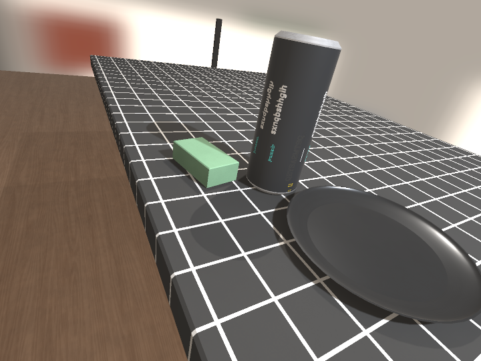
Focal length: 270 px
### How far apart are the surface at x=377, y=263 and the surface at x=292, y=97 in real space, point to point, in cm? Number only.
13.7

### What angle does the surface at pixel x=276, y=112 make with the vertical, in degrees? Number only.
0

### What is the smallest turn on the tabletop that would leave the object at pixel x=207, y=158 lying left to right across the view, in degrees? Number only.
50

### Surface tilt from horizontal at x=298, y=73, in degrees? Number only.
90

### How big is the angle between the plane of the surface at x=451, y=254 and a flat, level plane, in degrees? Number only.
21

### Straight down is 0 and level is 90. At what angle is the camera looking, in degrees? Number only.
60

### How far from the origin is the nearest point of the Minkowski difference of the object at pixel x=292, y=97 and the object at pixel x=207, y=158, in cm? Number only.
1.0

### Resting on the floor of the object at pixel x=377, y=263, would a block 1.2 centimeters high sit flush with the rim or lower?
nope

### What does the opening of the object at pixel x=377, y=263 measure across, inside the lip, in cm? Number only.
14.0

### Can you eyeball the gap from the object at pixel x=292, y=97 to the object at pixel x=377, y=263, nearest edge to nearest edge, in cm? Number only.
0.9

